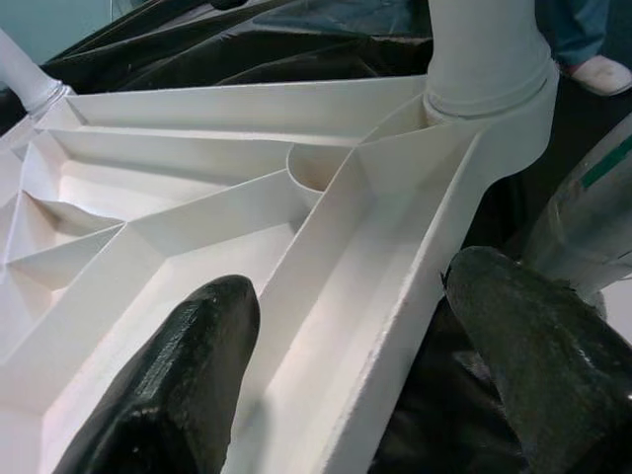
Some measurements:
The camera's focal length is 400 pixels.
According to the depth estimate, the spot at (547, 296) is 7.1 cm from the camera.
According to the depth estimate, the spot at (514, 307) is 7.4 cm from the camera.
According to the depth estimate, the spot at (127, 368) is 6.5 cm from the camera.
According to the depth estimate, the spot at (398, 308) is 10.0 cm from the camera.
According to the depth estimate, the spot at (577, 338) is 6.2 cm from the camera.
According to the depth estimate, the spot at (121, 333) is 17.2 cm from the camera.
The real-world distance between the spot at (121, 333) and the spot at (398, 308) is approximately 13.0 cm.
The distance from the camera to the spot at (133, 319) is 17.5 cm.
